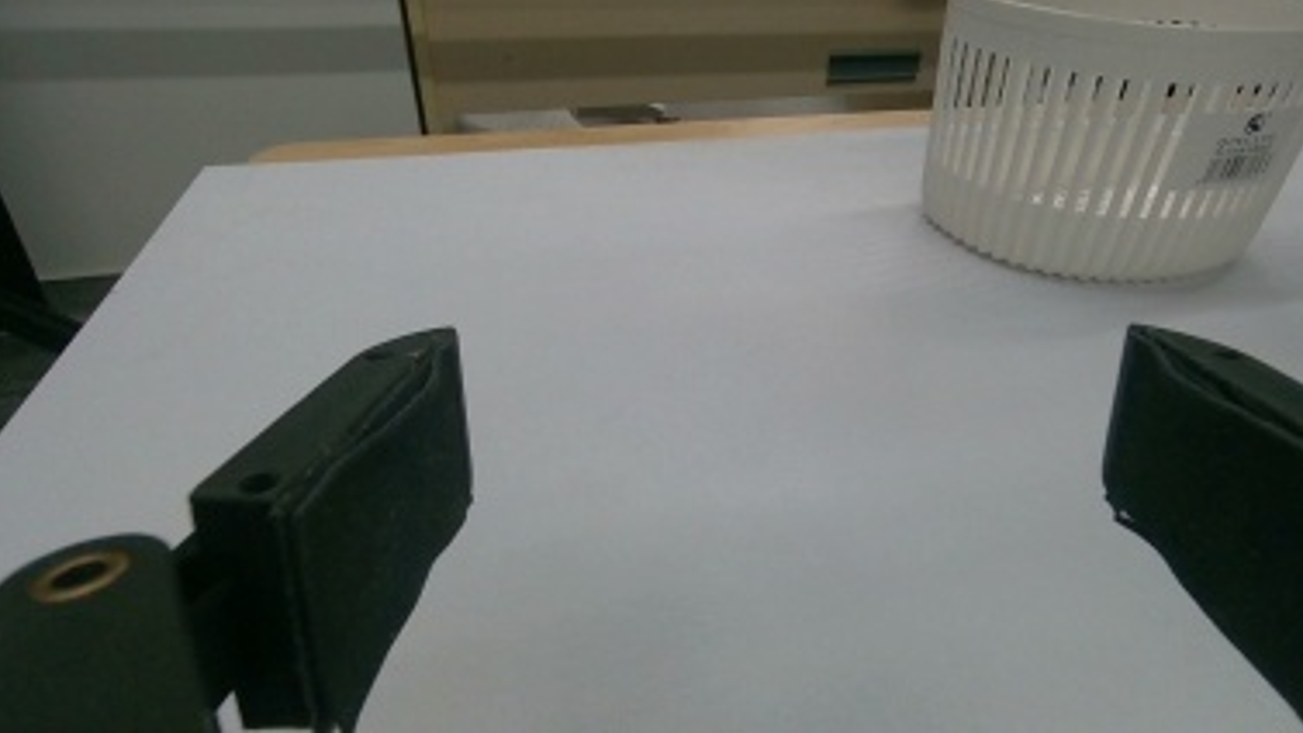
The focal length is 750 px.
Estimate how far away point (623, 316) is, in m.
0.27
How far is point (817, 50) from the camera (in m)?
1.53
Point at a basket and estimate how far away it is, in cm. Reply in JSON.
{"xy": [1138, 140], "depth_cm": 26.8}
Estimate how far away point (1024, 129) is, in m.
0.28
